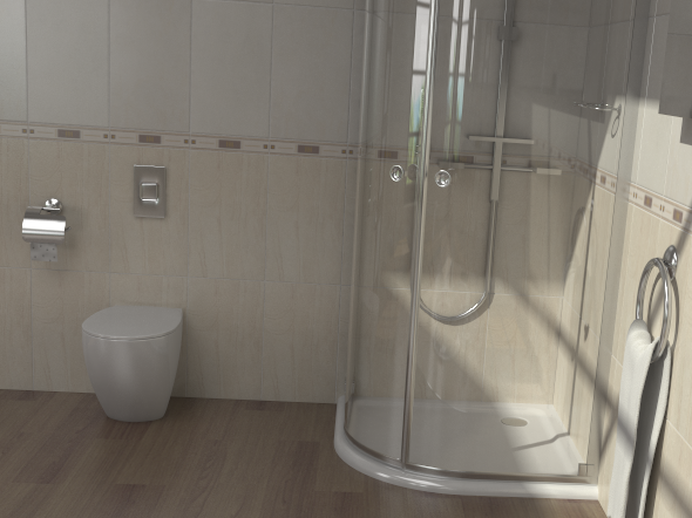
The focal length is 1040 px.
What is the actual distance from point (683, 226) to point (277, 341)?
2.01m

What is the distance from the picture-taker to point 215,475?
3.51 metres

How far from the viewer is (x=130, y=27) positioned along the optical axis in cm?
405

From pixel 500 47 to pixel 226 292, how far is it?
1610 mm

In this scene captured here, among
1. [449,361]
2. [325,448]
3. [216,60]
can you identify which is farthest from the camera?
[216,60]

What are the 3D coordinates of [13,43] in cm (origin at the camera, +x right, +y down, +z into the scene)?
(-123, -80, 407)

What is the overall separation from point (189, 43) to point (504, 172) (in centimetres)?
146

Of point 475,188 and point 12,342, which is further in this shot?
point 12,342

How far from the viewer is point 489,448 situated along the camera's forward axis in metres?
3.41

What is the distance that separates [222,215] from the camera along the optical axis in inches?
164

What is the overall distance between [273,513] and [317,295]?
1193 millimetres

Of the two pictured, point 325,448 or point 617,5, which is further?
point 325,448

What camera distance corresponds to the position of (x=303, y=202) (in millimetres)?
4151

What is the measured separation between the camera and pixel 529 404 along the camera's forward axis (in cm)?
338

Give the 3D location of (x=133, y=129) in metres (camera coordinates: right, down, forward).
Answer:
(-0.81, -0.49, 4.12)

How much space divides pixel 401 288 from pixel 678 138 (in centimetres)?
106

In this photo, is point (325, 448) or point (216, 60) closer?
point (325, 448)

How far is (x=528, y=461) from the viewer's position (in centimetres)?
341

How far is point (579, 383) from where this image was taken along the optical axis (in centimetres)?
336

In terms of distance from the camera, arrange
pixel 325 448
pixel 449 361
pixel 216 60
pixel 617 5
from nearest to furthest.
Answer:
pixel 617 5 → pixel 449 361 → pixel 325 448 → pixel 216 60

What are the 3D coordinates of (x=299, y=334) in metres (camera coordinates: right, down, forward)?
(-0.19, 0.31, 4.25)

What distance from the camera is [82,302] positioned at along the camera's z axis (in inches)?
167

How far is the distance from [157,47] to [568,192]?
5.65 feet
